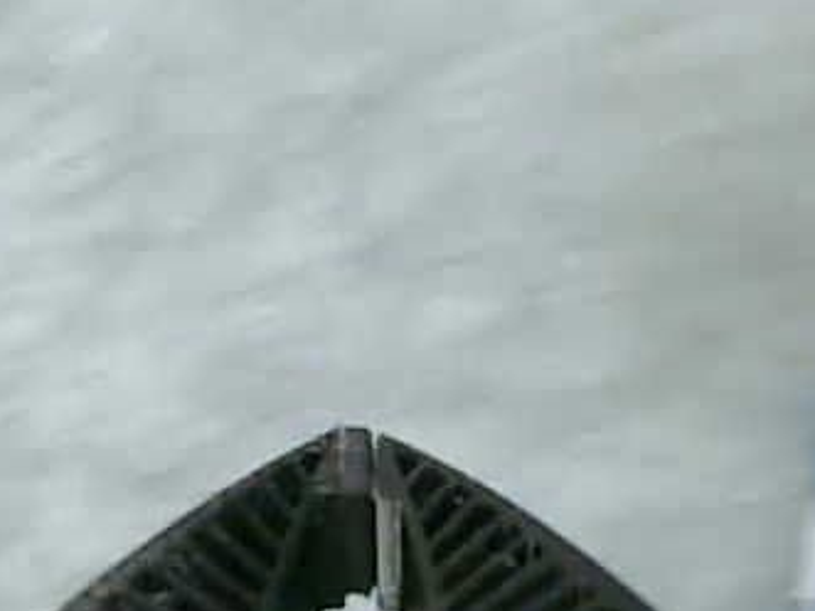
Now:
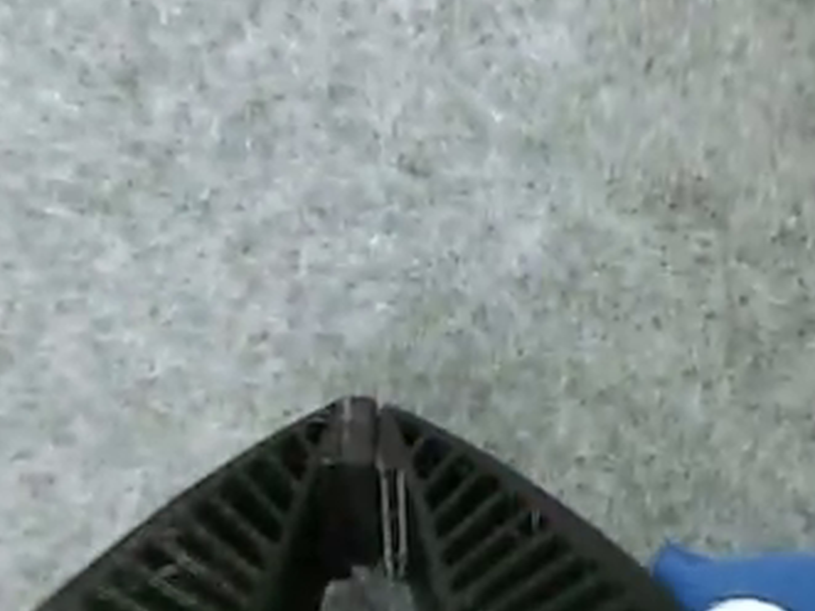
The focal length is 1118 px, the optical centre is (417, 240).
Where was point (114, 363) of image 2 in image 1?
[638, 152]
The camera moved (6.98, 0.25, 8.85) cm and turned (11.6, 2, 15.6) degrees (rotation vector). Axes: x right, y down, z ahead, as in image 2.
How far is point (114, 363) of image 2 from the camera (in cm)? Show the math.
Match in image 1: (638, 152)
Lens distortion: small
With the camera's turn undone = (638, 152) rotated by (-11.6, -2, -15.6) degrees = (597, 325)
Shift in x = 597 - 114 = 483 px
Pixels from centre = 597 - 417 = 180 px
Depth = (focal length · move right - pixels from centre · move ahead) / shift = (1118 · 6.98 - 180 · 8.85) / 483 = (7803.64 - 1593) / 483 = 6210.64 / 483 = 12.9 cm
